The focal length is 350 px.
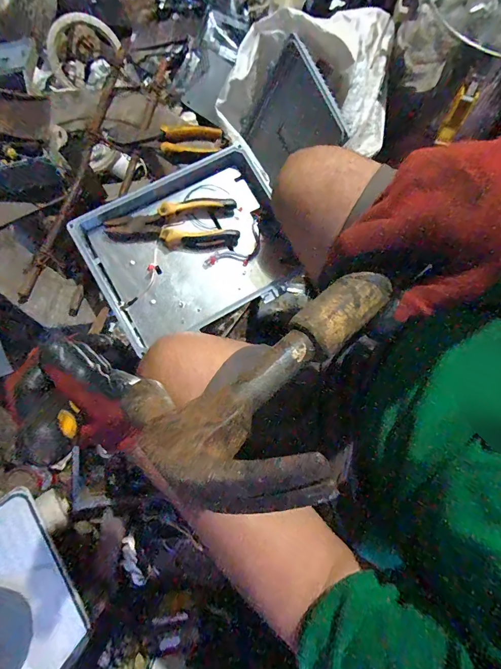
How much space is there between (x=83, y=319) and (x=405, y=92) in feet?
2.477

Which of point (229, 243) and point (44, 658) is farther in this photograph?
point (44, 658)

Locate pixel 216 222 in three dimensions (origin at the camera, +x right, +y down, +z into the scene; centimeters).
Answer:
(-5.1, -16.8, 52.2)

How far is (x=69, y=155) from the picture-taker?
0.552m

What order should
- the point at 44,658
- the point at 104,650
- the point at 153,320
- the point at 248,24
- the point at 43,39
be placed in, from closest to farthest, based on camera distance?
the point at 153,320 → the point at 44,658 → the point at 104,650 → the point at 43,39 → the point at 248,24

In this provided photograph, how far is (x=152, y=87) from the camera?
0.948 meters

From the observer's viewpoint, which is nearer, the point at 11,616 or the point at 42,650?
the point at 42,650

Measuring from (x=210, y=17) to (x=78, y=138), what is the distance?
62.3 centimetres

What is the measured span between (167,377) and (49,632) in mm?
570

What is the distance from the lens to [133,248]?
50.0 centimetres

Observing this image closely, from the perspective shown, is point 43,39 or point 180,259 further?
point 43,39

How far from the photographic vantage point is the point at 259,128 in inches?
29.79

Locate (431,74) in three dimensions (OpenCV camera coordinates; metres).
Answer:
(0.368, -0.526, 0.706)

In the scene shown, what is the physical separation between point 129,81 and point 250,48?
0.834 ft

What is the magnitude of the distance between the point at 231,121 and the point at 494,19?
1.654 ft

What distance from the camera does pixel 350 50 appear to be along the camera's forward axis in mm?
601

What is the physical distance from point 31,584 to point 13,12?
3.783 ft

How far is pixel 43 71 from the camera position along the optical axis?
2.861 feet

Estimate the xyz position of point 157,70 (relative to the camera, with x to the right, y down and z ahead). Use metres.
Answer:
(-0.253, -0.720, 0.951)

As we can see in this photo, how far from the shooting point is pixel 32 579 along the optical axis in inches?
25.01

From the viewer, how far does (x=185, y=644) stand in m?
0.672

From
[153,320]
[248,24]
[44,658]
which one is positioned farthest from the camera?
[248,24]

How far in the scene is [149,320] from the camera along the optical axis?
488 mm
